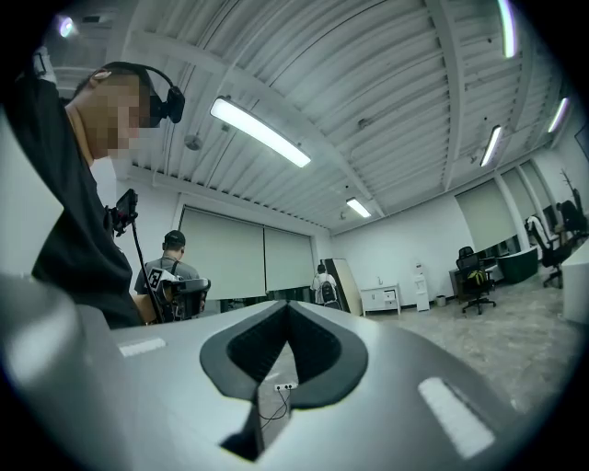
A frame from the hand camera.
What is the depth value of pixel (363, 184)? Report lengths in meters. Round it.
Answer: approximately 2.41 meters
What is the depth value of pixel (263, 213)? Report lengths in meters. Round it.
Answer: approximately 3.14 meters
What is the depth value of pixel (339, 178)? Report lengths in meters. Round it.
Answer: approximately 2.49 meters
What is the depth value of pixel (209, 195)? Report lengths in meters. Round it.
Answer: approximately 2.33 meters
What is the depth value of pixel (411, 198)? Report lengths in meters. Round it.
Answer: approximately 3.24 meters
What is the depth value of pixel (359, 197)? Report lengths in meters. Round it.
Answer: approximately 3.13 meters
